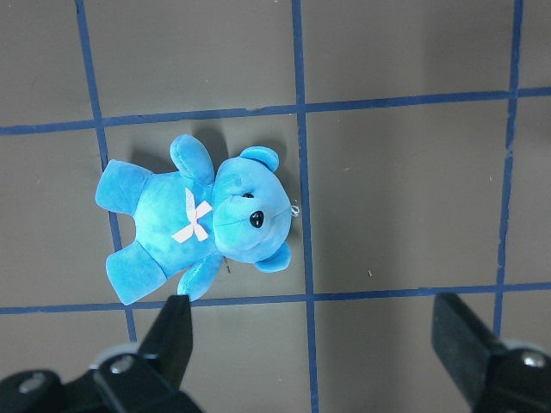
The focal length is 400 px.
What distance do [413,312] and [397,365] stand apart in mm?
74

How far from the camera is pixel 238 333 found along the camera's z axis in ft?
1.667

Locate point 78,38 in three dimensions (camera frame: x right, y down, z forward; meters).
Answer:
(-0.229, -0.192, 0.453)

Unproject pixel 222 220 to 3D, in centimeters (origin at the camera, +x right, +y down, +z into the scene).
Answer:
(-5.7, 1.5, 40.1)

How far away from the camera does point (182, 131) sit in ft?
1.530

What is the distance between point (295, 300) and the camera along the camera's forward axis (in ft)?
1.637

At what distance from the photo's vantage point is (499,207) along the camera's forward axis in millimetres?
471

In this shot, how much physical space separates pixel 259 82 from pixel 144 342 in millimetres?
387

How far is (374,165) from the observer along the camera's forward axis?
0.467 m

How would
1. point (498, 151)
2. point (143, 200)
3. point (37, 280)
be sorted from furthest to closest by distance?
point (37, 280) > point (498, 151) > point (143, 200)

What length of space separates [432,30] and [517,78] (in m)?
0.111

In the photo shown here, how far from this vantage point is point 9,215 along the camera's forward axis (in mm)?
492

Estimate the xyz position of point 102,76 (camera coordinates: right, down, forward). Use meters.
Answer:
(-0.204, -0.150, 0.460)

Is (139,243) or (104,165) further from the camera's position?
(104,165)

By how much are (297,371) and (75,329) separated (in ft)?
0.959

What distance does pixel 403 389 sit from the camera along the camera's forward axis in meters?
0.514

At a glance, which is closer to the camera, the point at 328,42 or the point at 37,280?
the point at 328,42

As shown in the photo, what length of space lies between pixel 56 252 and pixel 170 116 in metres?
0.226

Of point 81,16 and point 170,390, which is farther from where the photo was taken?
point 81,16

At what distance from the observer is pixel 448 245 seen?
0.480 m

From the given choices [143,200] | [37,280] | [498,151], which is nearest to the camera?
[143,200]

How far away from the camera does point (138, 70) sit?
457 mm

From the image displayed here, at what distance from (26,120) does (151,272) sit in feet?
0.793
